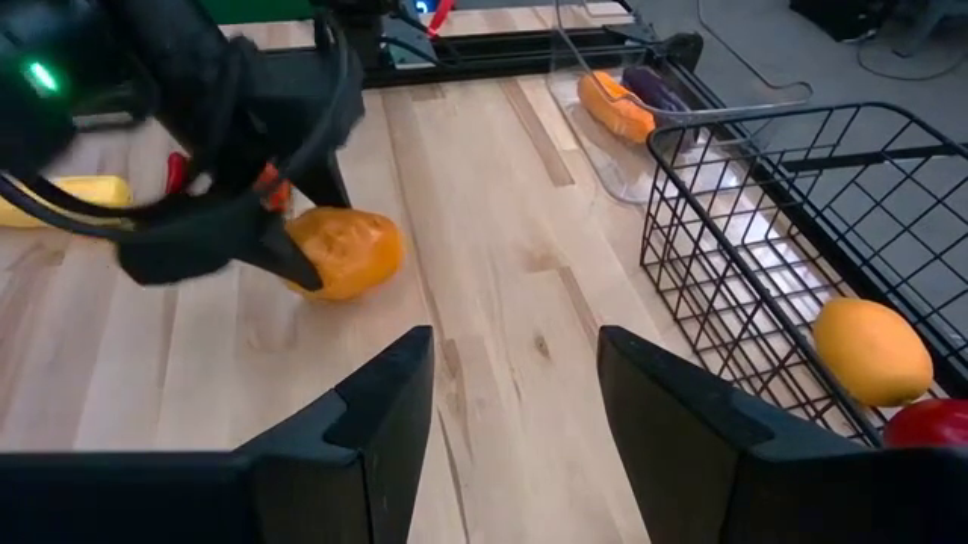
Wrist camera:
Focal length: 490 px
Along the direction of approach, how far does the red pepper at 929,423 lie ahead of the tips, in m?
approx. 0.135 m
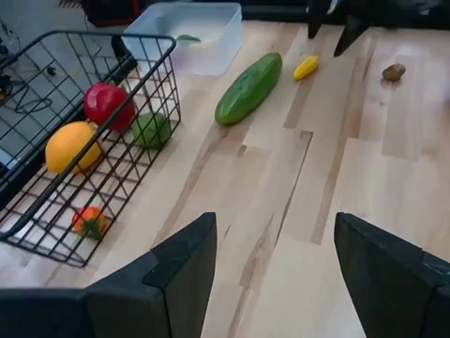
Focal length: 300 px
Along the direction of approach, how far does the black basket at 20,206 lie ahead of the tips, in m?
approx. 0.262 m
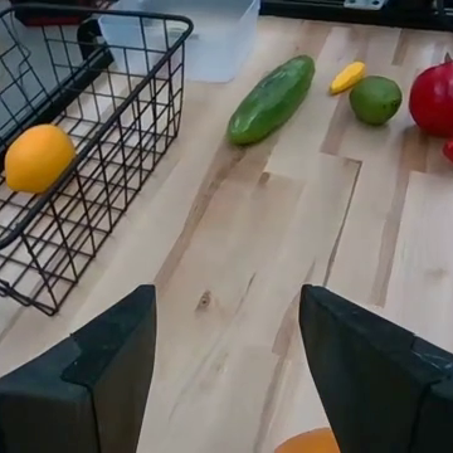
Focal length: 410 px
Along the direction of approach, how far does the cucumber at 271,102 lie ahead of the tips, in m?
approx. 0.348 m
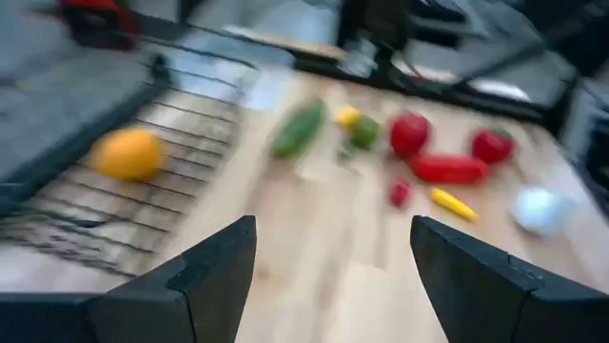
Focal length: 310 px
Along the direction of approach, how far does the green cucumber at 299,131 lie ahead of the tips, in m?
approx. 0.359 m
